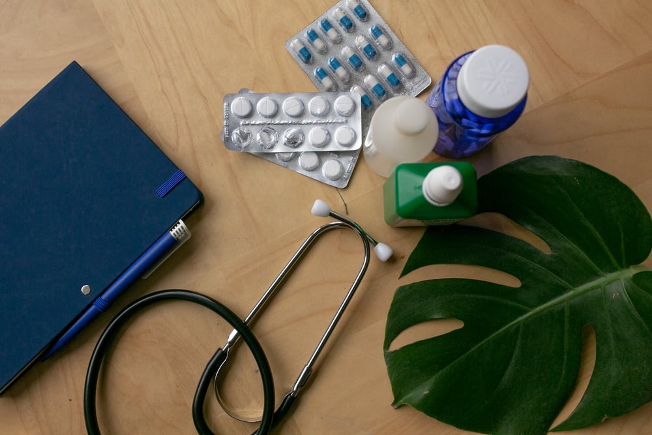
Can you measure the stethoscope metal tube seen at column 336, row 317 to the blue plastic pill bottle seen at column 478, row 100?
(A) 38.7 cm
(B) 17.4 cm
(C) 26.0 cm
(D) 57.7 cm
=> B
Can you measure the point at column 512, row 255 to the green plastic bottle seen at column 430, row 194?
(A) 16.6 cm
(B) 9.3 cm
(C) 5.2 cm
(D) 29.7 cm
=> B
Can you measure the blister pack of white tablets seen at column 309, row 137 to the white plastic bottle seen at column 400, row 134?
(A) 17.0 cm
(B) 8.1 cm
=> B
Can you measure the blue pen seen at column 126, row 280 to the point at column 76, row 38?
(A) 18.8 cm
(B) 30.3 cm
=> A
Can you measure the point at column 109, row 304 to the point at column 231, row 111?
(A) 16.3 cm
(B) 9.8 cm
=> A
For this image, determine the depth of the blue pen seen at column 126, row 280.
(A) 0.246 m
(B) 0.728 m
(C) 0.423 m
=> C
